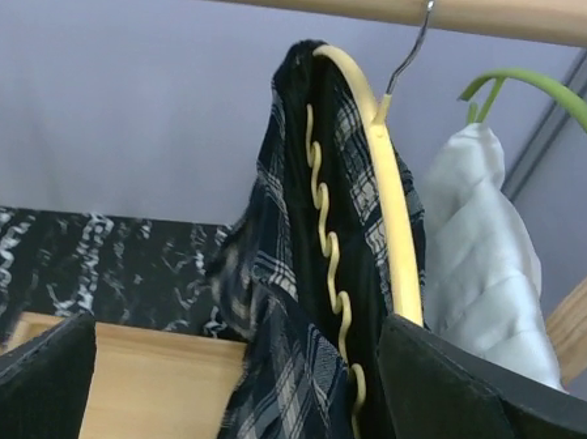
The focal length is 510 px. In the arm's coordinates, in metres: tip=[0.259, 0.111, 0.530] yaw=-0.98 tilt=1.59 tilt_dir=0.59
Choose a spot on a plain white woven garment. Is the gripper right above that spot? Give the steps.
Plain white woven garment: at (481, 260)
Where the gripper would land: below the image
Gap right in the image ≈ 0.180 m
Gap up in the image ≈ 0.153 m
Image right, in the arm's axes = (cos(yaw), sin(yaw)) = (cos(-0.98), sin(-0.98)) = (0.557, -0.830)
Image up, in the arm's axes = (-sin(yaw), cos(yaw)) = (0.830, 0.557)
Move = gap right × image right + gap up × image up = 0.180 × (0.557, -0.830) + 0.153 × (0.830, 0.557) = (0.227, -0.064) m
Target = tip + move = (0.259, 0.111) + (0.227, -0.064) = (0.486, 0.047) m
Distance to move = √(0.227² + (-0.064)²) = 0.236 m
Lined up (within 0.02 m)? 0.236 ≥ 0.02, so no
